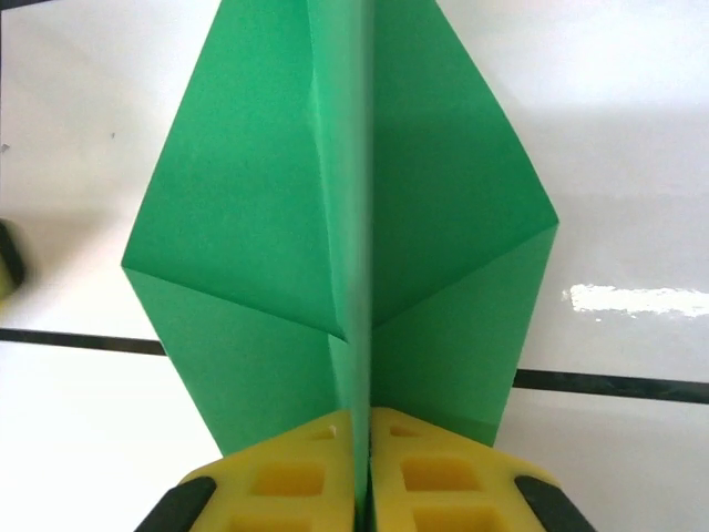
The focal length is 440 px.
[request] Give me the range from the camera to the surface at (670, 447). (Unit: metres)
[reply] 0.082 meters
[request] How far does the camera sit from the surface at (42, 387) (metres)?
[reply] 0.128 meters
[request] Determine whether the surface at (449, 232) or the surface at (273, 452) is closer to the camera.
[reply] the surface at (273, 452)
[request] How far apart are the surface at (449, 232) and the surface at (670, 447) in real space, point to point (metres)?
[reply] 0.059 meters
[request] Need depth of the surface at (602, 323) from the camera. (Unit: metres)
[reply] 0.086 meters
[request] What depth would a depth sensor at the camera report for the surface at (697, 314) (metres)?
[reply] 0.081 meters
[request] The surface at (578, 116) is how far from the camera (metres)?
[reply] 0.087 meters
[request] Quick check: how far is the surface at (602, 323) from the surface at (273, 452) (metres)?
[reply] 0.067 meters
